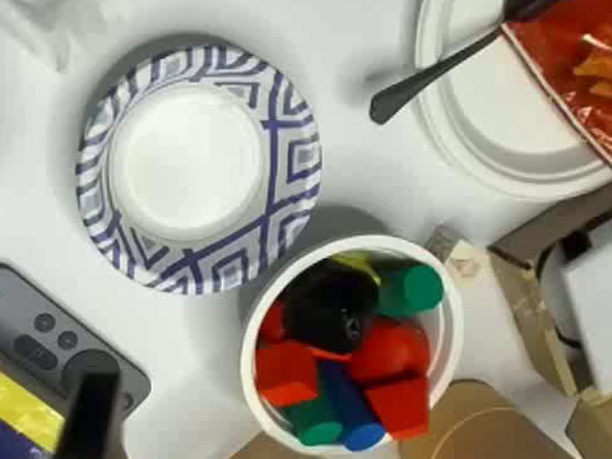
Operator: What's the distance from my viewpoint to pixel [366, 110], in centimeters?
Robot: ~61.9 cm
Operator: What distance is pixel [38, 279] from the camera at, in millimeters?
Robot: ~565 mm
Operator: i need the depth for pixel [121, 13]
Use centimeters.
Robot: ~53.7 cm
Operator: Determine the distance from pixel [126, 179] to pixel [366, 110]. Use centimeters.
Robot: ~16.3 cm
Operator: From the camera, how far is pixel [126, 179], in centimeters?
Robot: ~56.4 cm
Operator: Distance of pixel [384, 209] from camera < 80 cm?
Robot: yes
